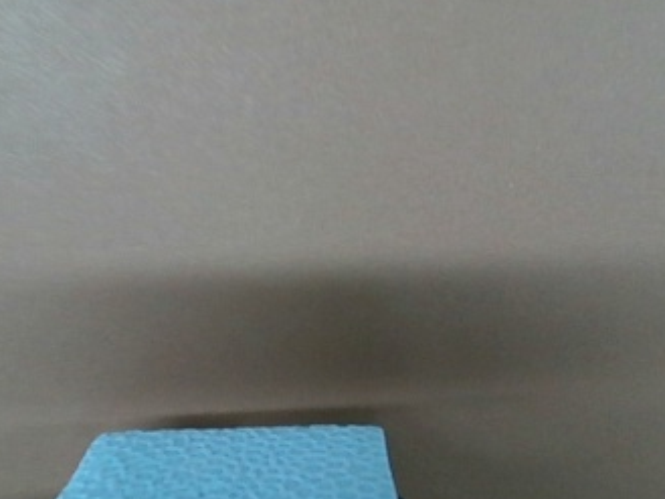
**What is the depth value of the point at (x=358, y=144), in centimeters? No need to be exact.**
Roughly 18 centimeters

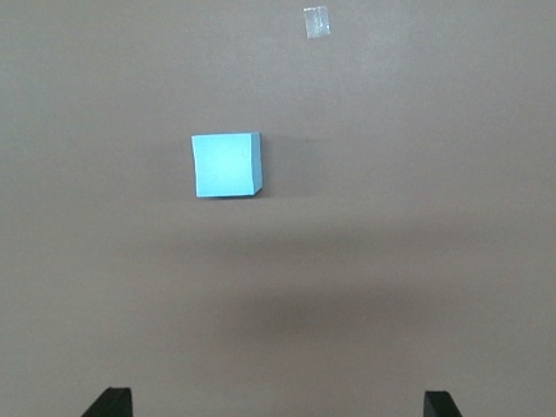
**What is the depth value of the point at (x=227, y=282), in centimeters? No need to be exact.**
Roughly 58 centimeters

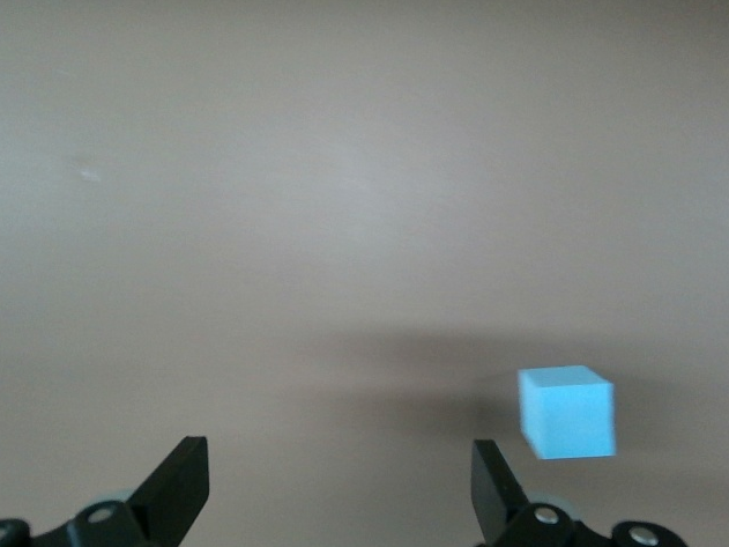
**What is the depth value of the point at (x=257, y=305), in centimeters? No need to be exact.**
Roughly 45 centimeters

